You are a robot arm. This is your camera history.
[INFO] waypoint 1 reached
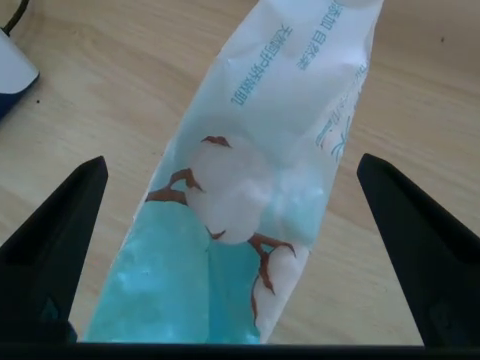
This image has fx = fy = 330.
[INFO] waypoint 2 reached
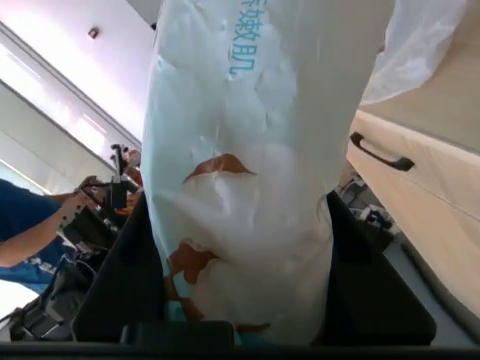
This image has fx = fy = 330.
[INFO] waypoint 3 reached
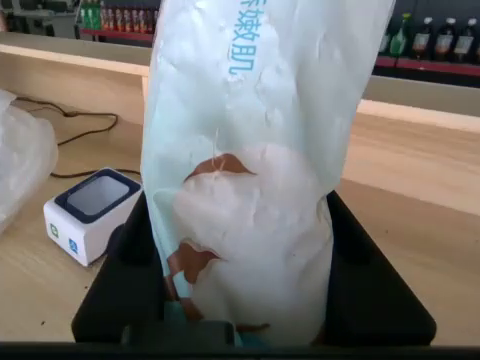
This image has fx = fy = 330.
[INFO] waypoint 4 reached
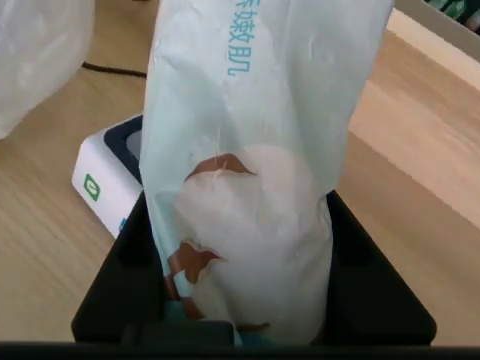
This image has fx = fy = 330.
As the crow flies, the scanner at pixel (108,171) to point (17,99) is 4 inches.
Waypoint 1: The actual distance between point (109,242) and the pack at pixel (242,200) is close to 5 inches.
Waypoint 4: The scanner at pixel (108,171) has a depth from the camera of 9 inches.
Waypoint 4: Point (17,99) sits 9 inches from the camera.
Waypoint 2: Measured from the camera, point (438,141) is 13 inches away.
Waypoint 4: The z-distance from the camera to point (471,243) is 20 inches.
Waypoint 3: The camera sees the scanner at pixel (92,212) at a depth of 15 inches.
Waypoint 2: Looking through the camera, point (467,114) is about 13 inches away.
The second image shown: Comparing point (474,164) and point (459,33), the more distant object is point (459,33).
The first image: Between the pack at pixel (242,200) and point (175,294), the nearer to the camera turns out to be point (175,294).
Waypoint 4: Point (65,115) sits 12 inches from the camera.
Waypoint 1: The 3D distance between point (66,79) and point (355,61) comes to 9 inches.
